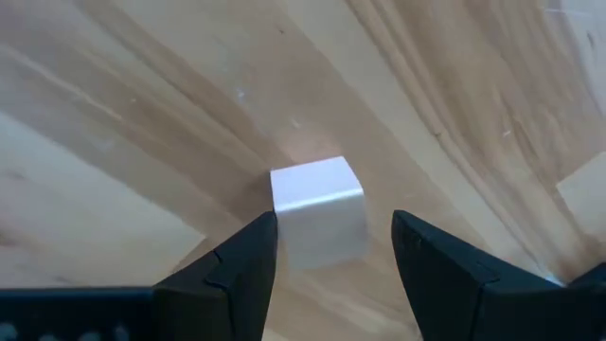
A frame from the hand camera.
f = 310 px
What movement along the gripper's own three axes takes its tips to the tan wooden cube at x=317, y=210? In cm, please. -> 0.8 to the left / 0.7 up / 0.4 back
